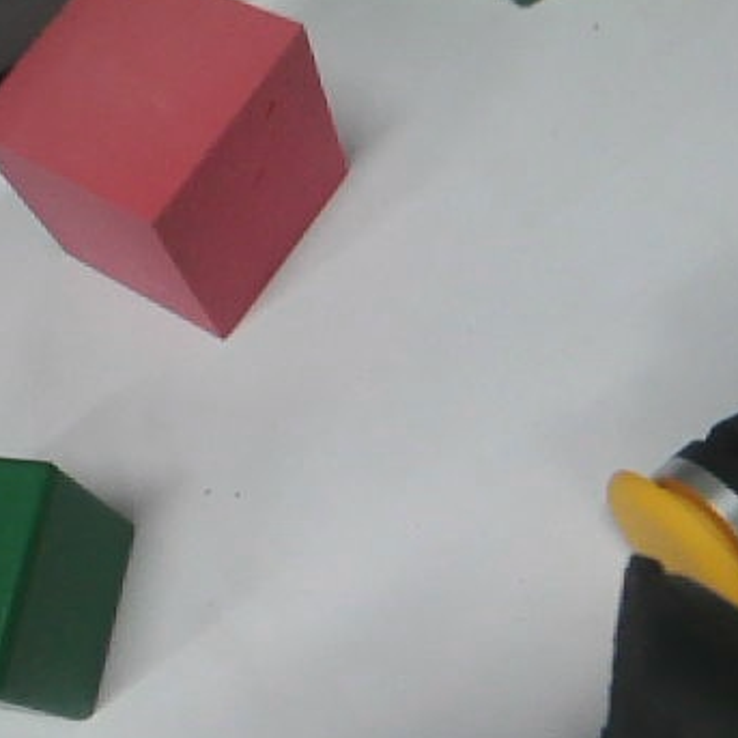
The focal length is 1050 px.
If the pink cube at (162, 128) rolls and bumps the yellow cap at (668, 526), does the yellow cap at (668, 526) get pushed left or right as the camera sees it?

right

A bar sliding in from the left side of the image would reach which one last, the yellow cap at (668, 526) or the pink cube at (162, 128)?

the yellow cap

